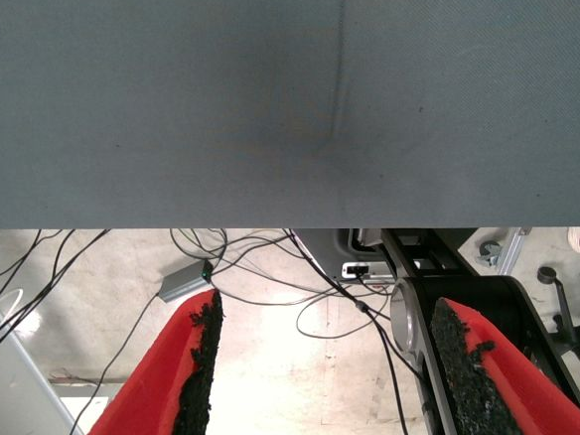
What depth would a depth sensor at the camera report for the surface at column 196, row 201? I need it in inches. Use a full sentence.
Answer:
From the look of it, the surface at column 196, row 201 is 9.7 in from the camera.
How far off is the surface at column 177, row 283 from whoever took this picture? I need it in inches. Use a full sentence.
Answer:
The camera's distance to the surface at column 177, row 283 comes out to 56.9 in.
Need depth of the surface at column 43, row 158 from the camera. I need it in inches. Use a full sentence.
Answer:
The estimated depth of the surface at column 43, row 158 from the camera is 8.9 in.
